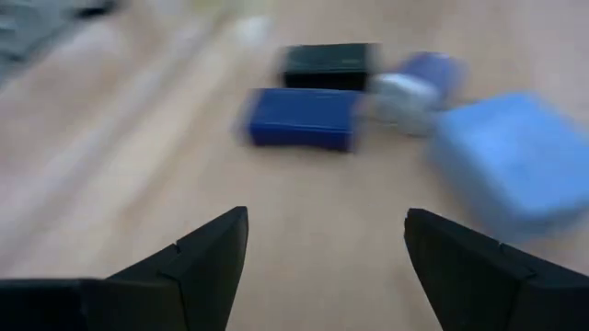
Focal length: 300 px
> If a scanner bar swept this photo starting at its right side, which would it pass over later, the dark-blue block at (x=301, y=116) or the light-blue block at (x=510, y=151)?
the dark-blue block
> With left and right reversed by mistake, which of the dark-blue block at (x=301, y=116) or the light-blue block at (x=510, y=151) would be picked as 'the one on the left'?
the light-blue block
